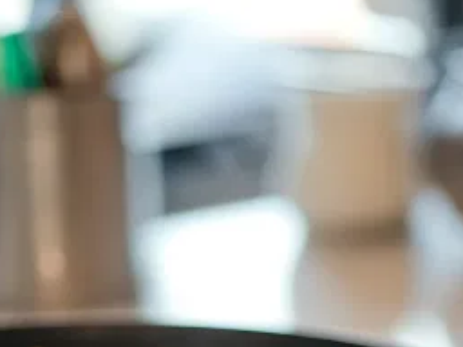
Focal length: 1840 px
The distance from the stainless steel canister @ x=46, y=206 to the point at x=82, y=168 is 4 cm.
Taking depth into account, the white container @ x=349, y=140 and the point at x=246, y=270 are 16 cm apart.
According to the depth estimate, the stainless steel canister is 144 cm from the camera.
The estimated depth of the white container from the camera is 163 cm.
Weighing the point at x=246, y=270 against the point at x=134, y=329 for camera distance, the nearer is the point at x=134, y=329.
